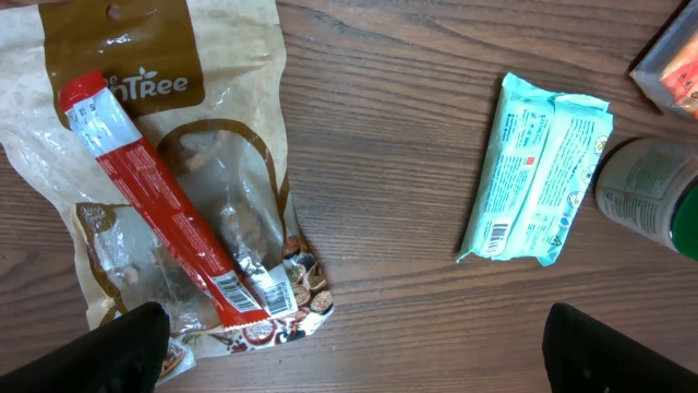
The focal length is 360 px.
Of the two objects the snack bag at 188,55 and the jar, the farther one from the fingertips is the jar.
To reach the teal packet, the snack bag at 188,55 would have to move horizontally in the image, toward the right.
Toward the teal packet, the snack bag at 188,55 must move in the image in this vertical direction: down.
